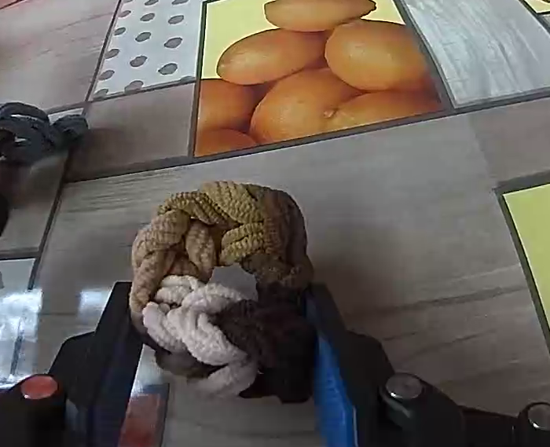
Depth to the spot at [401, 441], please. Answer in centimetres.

Approximately 7.3 centimetres.

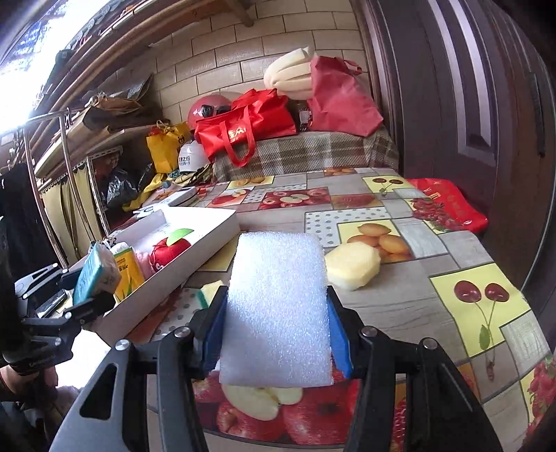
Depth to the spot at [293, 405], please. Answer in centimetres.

Approximately 12.4 centimetres.

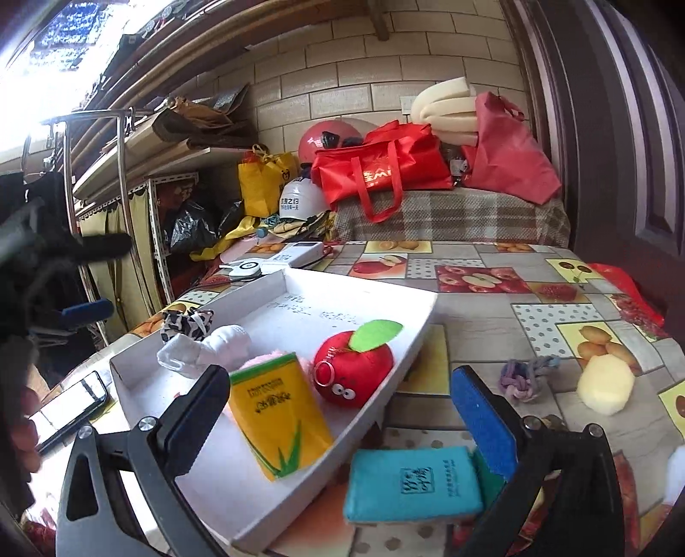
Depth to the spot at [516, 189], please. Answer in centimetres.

Approximately 56.2 centimetres.

